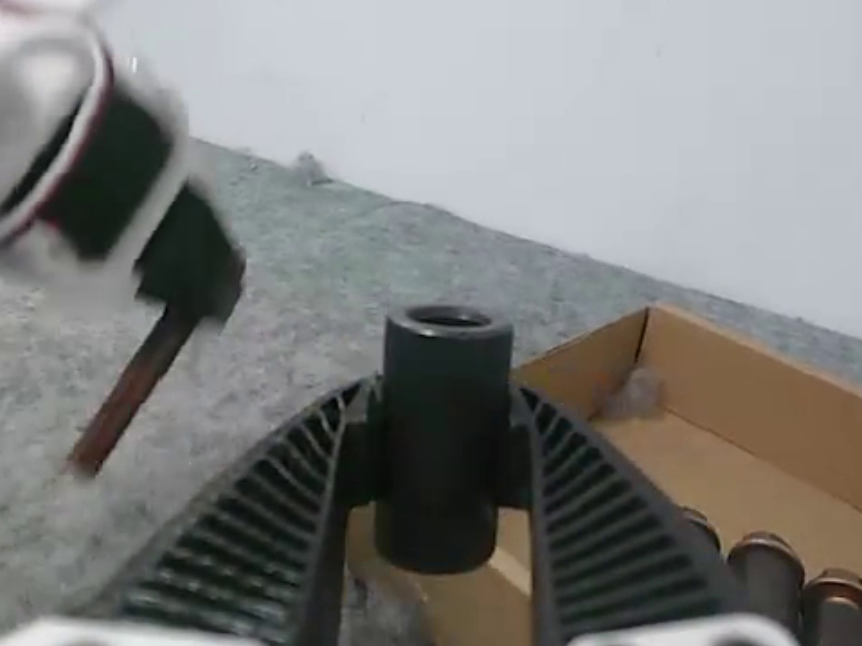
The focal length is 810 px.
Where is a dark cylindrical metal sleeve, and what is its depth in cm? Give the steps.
Position in the image: (447, 351)
Opposite edges: (436, 573), (450, 306)
Span in pixels = √((450 - 436)² + (573 - 306)²) = 267 px
Physical span ≈ 3.8 cm
Depth = focal length × physical span / span in pixels = 810 × 3.8 / 267 = 11.5 cm
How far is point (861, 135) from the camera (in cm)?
41.7
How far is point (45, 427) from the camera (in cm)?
29.9
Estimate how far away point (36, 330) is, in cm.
36.4
